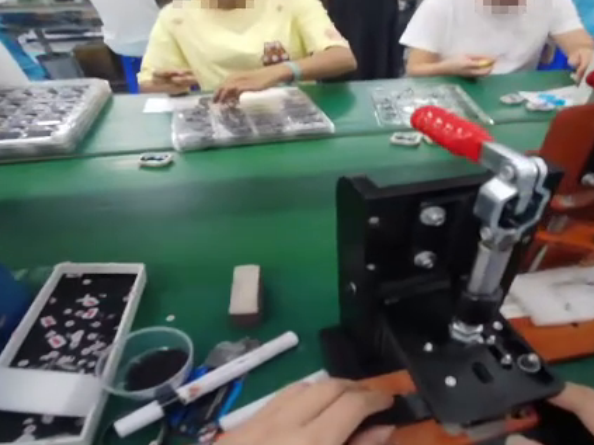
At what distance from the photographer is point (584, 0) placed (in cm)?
229.0

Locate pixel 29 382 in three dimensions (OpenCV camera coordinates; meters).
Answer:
(-0.177, 0.142, 0.325)

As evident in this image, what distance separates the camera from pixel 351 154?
718mm

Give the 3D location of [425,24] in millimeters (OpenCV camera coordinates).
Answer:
(344, -707, 1109)

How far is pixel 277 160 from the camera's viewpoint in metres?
0.726

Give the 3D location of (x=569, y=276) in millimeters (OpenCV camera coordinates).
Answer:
(260, 69, 395)

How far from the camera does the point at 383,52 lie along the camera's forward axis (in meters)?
2.015

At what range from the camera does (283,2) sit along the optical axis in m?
0.983

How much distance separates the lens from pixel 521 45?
1124 millimetres

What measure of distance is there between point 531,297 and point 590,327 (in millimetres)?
55

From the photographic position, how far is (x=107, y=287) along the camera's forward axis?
0.465 meters

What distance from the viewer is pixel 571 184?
30.5cm

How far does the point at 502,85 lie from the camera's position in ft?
3.303

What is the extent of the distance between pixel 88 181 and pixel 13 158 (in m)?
0.150
